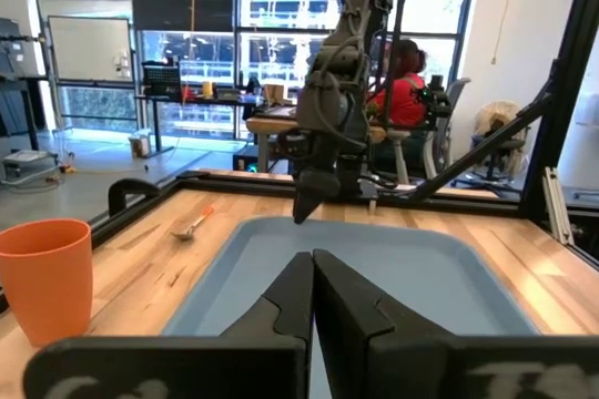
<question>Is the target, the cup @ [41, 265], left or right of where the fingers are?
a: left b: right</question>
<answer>a</answer>
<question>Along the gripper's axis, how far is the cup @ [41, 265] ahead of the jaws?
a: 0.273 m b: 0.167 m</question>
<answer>b</answer>
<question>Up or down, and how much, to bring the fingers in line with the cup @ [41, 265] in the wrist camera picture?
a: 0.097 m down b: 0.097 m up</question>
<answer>a</answer>
